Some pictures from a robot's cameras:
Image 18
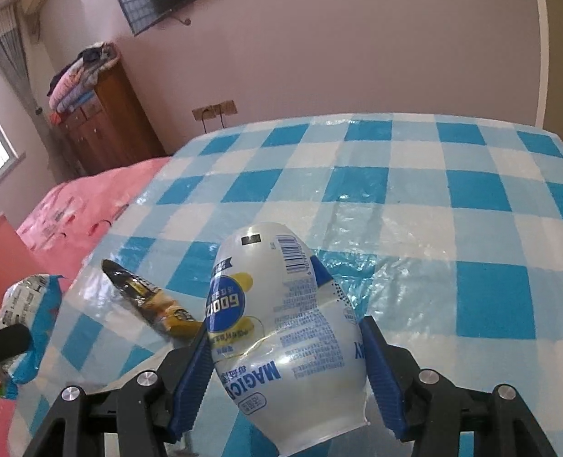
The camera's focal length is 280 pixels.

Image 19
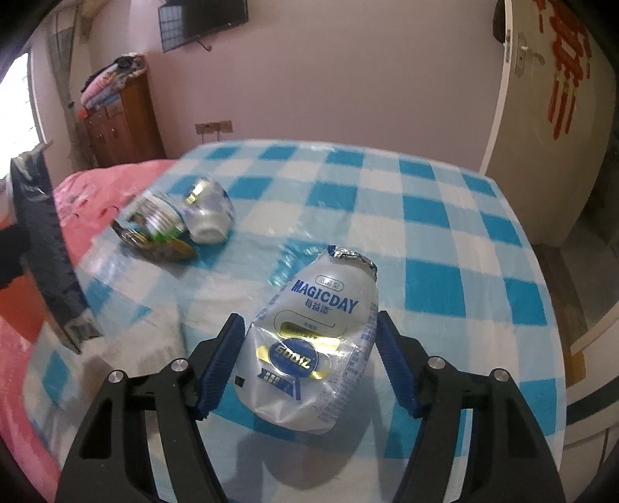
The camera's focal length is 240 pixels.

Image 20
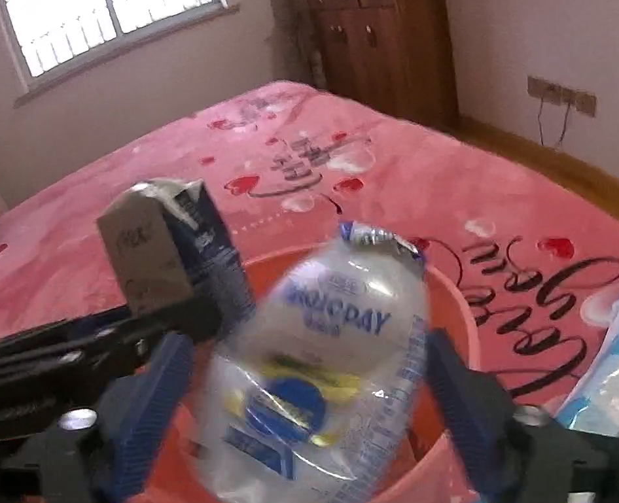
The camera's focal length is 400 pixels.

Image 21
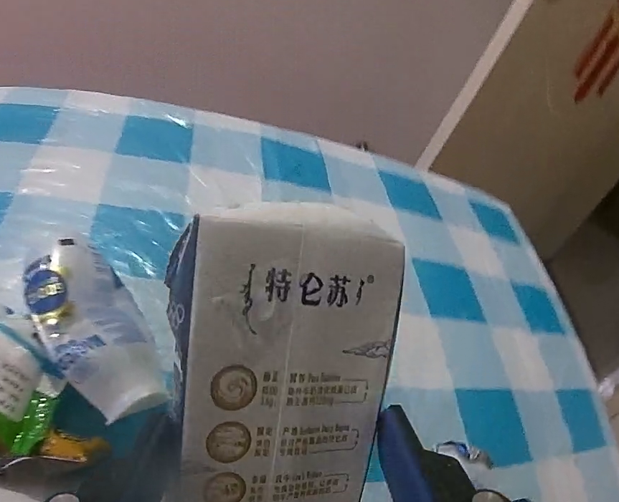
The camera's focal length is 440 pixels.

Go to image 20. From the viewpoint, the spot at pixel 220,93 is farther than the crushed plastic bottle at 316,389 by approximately 234.8 centimetres.
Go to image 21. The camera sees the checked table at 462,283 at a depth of 33.8 centimetres.
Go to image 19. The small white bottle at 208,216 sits 21.9 centimetres from the camera.
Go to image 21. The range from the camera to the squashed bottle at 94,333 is 16.2 centimetres.
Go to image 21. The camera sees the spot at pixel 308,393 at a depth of 9.6 centimetres.
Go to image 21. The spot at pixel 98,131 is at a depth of 29.9 centimetres.
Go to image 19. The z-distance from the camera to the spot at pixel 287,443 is 11.2 centimetres.
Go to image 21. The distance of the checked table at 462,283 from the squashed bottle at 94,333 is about 27.5 centimetres.
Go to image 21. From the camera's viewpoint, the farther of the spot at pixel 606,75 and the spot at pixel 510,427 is the spot at pixel 606,75.
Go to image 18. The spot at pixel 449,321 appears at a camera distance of 13.7 centimetres.
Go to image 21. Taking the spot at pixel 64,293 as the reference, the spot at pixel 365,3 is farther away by 97.1 centimetres.
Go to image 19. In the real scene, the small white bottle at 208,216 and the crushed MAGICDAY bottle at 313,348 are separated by 17.9 centimetres, point to point.
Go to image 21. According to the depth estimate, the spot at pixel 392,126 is 145.0 centimetres from the camera.
